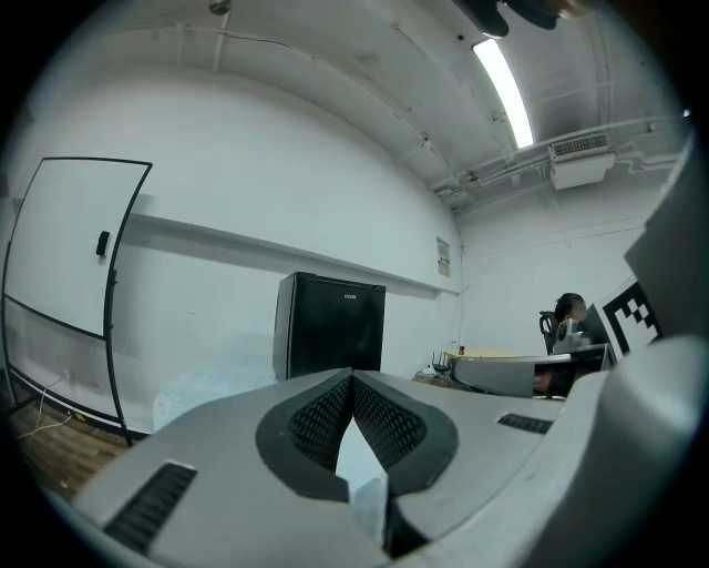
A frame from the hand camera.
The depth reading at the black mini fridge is twenty-two inches.
